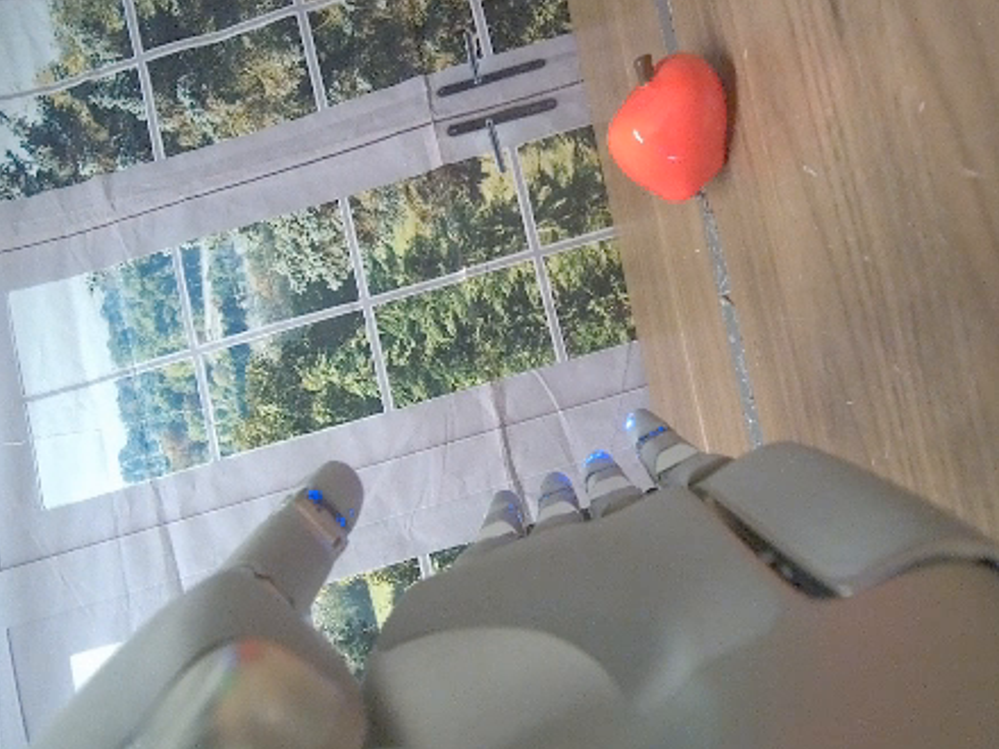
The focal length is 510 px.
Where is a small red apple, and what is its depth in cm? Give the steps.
Location: (668, 125)
Opposite edges: (637, 91), (718, 167)
Size in the image = sqrt((718 - 637)^2 + (167 - 91)^2) = 111 px
Actual size: about 5.2 cm
Depth = focal length * actual size / size in the image = 510 * 5.2 / 111 = 23.9 cm
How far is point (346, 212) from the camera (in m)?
0.57
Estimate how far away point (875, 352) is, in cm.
17.6
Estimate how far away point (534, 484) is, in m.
0.55
